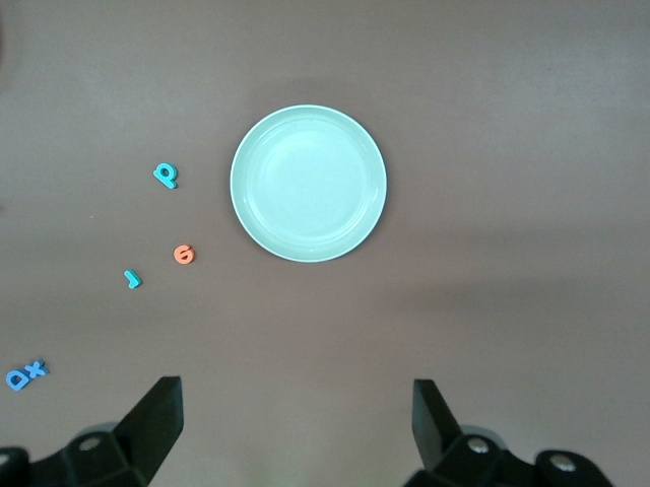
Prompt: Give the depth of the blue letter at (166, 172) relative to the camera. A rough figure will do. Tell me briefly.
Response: 0.52 meters.

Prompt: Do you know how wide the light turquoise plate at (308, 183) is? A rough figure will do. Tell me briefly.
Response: I'd say 0.20 meters.

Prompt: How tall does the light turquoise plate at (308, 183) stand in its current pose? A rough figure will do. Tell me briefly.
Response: It's 0.02 meters tall.

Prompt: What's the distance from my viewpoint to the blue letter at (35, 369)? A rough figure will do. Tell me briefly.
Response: That's 0.58 meters.

